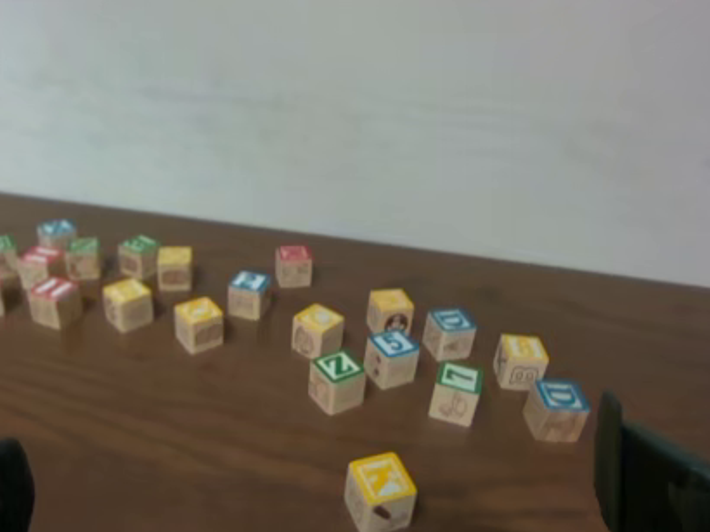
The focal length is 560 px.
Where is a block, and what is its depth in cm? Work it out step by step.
Position in the image: (380, 496)
Edges: (371, 456), (389, 530)
Span in pixels = √((389 − 371)² + (530 − 456)²) = 76 px
Real span ≈ 4.1 cm
Depth = focal length × real span ÷ span in pixels = 560 × 4.1 ÷ 76 = 30.2 cm
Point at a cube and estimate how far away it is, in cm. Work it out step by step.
Position in the image: (556, 408)
Edges: (556, 380), (556, 441)
Span in pixels = 441 − 380 = 61 px
Real span ≈ 4.1 cm
Depth = focal length × real span ÷ span in pixels = 560 × 4.1 ÷ 61 = 37.6 cm
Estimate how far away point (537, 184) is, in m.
0.574
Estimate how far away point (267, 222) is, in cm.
65.3
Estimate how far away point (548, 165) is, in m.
0.562
